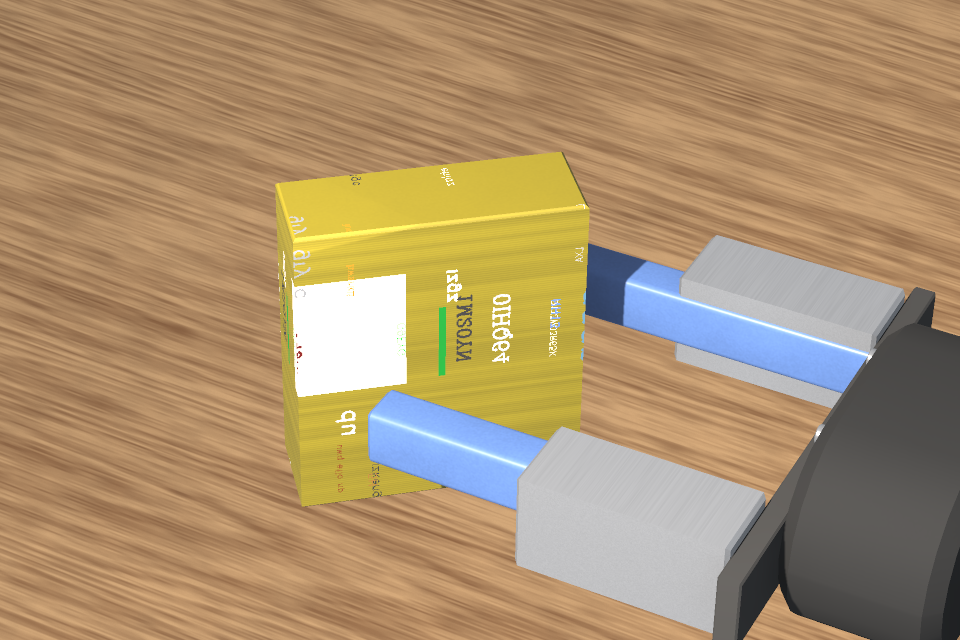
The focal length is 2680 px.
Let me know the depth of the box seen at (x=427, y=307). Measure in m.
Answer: about 0.7 m
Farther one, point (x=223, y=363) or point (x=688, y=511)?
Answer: point (x=223, y=363)
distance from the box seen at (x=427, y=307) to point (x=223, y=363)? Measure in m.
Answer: about 1.4 m
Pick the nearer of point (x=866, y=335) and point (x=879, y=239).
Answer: point (x=866, y=335)
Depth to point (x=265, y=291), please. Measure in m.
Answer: about 2.2 m
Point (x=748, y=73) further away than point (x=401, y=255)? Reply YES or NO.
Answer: YES
